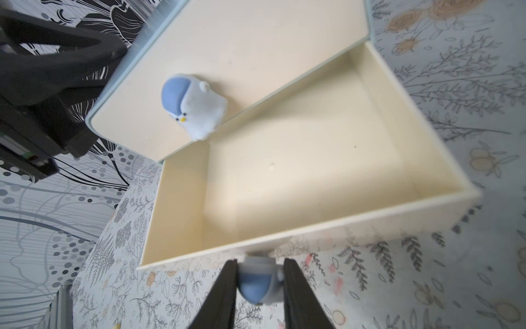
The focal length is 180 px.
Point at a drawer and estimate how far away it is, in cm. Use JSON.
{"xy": [331, 165], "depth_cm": 12.1}
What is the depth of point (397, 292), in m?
0.123
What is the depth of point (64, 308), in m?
0.429
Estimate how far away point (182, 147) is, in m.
0.147
